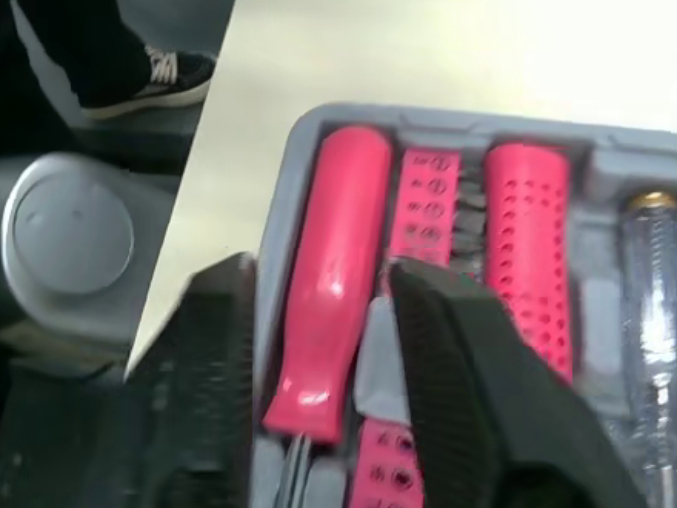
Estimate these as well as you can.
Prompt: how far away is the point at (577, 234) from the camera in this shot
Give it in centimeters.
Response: 17.3 centimeters.

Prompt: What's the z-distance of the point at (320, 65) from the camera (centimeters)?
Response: 21.3 centimeters.

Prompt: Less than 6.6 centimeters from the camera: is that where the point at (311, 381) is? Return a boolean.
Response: False

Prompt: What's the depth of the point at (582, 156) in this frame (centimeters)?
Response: 17.2 centimeters.

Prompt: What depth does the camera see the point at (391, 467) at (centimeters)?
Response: 14.1 centimeters.

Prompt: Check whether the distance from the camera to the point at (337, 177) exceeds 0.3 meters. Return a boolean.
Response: False

